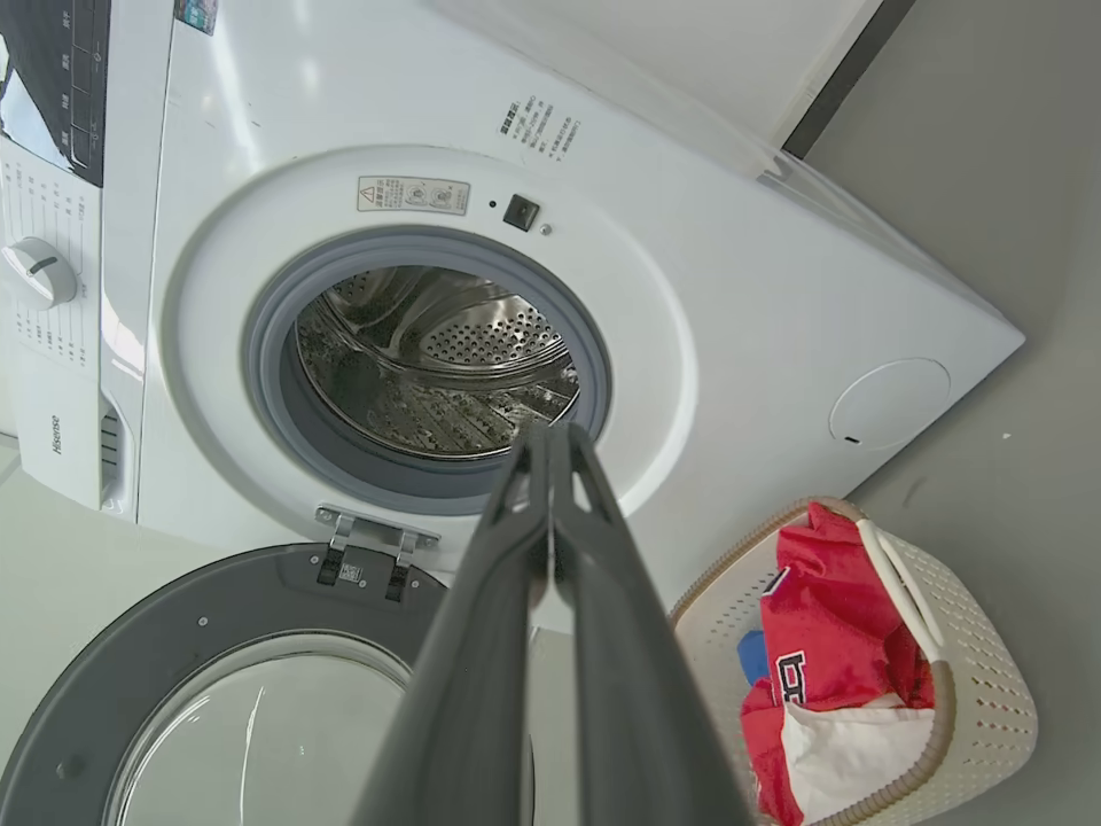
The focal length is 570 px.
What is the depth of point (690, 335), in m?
0.479
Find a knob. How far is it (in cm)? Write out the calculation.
Position in the image: (39, 273)
Edges: (22, 239), (53, 307)
Size in pixels = √((53 − 22)² + (307 − 239)²) = 75 px
Physical size ≈ 5.4 cm
Depth = focal length × physical size ÷ size in pixels = 570 × 5.4 ÷ 75 = 41.0 cm
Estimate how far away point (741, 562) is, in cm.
58.5
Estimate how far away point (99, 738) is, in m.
0.475
